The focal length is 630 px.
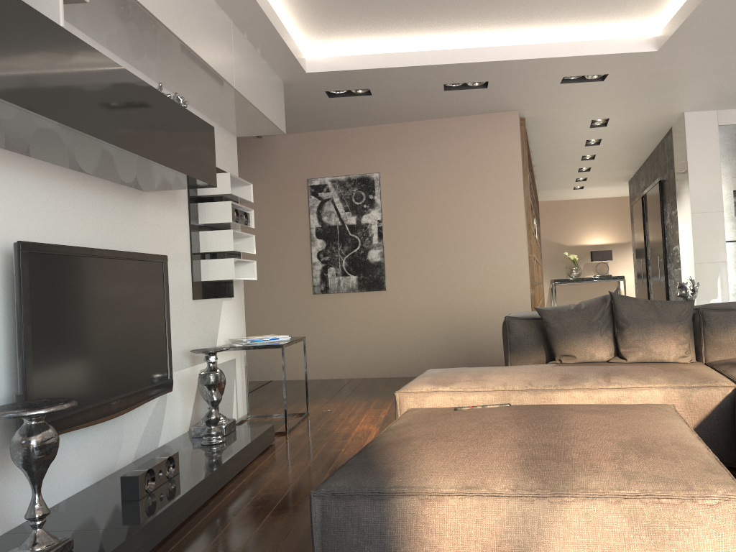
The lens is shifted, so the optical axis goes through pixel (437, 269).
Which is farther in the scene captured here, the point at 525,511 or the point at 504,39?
the point at 504,39

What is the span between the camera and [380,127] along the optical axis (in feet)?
20.6

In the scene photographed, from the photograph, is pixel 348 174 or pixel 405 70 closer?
pixel 405 70

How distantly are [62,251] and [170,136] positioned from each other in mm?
715

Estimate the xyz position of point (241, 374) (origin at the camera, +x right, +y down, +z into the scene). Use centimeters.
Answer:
(-145, 77, 465)

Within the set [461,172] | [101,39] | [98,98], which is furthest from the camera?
[461,172]

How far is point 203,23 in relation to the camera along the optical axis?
128 inches

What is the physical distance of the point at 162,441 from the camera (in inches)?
132

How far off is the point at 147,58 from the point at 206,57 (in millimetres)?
281

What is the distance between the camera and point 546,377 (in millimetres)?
3033

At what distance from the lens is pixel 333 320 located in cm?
634

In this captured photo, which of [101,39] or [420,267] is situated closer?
[101,39]

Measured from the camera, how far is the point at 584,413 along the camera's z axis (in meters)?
2.06

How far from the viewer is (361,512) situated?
61.7 inches

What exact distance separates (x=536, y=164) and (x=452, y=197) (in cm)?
312

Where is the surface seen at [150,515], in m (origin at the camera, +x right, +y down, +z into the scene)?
(-1.03, 0.88, 2.27)

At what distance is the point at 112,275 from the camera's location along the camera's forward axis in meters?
2.71

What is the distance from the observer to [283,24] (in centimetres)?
425

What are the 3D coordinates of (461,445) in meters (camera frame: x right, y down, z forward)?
(0.07, 0.50, 1.78)

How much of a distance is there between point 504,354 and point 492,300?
229 cm

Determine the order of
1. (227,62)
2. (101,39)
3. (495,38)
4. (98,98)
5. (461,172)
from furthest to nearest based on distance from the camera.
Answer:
1. (461,172)
2. (495,38)
3. (227,62)
4. (101,39)
5. (98,98)

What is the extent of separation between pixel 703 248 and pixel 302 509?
5.15m

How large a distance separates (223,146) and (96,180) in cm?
175
